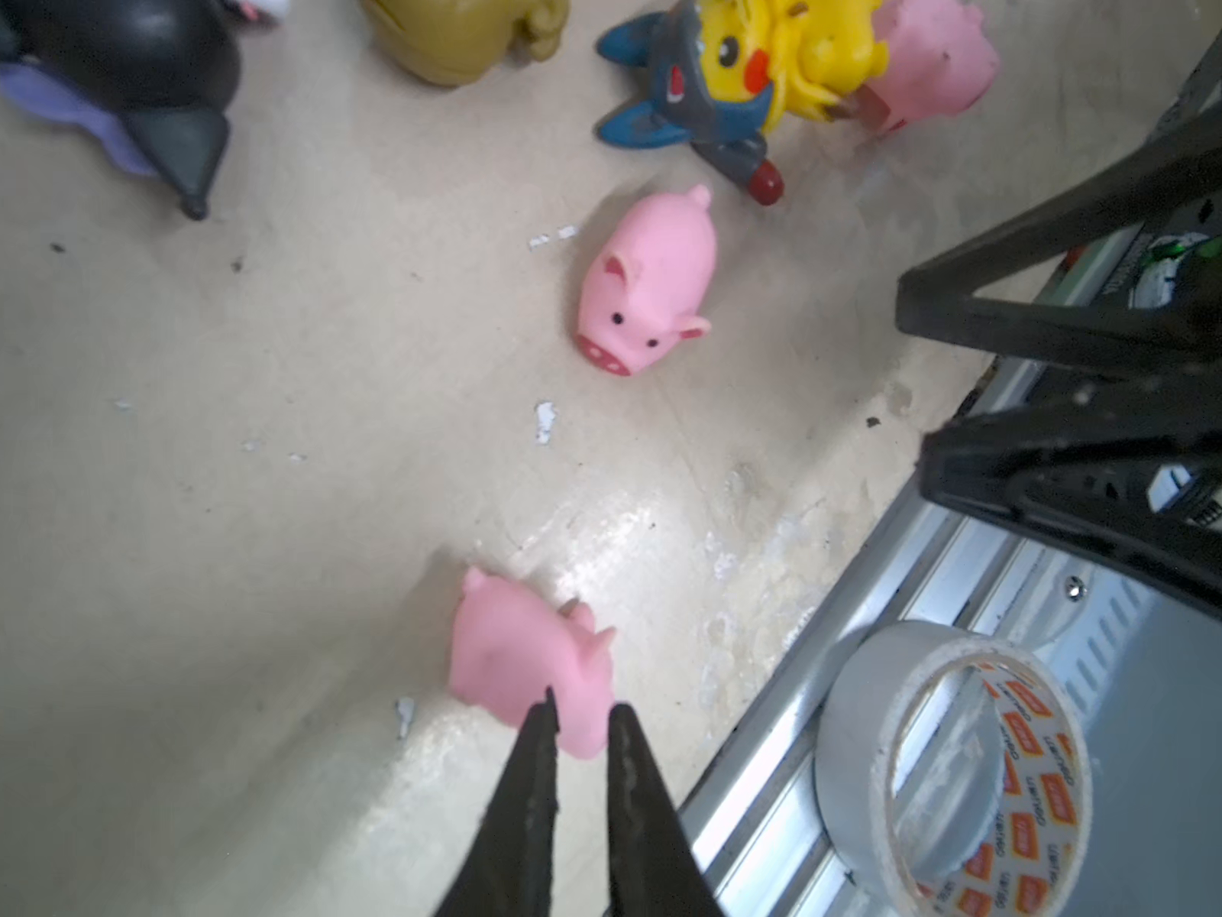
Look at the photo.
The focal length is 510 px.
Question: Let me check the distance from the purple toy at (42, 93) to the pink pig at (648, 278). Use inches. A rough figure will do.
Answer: About 5 inches

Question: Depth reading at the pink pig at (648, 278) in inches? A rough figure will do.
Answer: About 5 inches

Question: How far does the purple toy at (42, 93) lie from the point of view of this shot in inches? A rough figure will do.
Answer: About 4 inches

